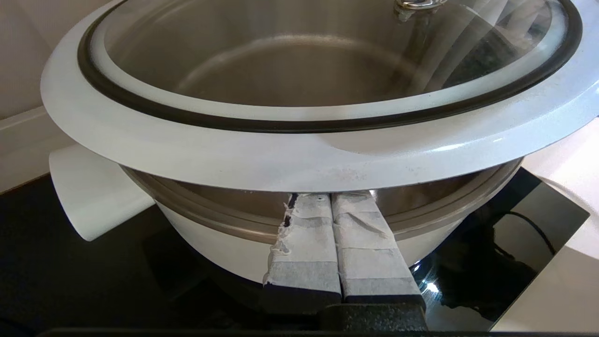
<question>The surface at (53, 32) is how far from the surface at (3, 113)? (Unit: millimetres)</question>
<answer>Looks like 105 millimetres.</answer>
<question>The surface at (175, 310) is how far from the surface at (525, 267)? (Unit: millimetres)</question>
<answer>Looks like 287 millimetres.</answer>
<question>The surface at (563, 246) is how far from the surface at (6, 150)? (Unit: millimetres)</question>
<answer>Looks like 551 millimetres.</answer>
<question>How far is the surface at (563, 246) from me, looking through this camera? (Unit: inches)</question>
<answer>10.3 inches, roughly.</answer>
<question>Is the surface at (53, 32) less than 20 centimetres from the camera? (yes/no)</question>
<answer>No</answer>
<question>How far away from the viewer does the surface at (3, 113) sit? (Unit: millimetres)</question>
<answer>Maybe 321 millimetres.</answer>
